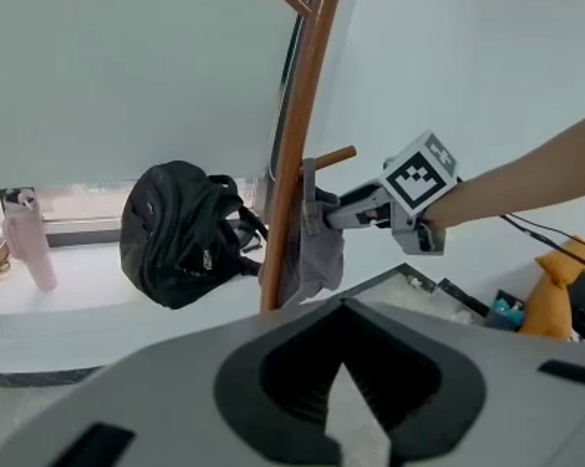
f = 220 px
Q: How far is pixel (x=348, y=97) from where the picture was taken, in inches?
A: 22.2 inches
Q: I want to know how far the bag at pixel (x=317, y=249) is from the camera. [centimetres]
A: 34.1 centimetres
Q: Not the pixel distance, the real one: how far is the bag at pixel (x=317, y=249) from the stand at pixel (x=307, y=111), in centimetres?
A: 20.1 centimetres
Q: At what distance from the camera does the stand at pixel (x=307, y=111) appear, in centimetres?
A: 25.9 centimetres
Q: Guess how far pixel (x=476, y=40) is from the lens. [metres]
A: 0.720 metres
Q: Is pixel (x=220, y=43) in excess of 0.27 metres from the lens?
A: yes
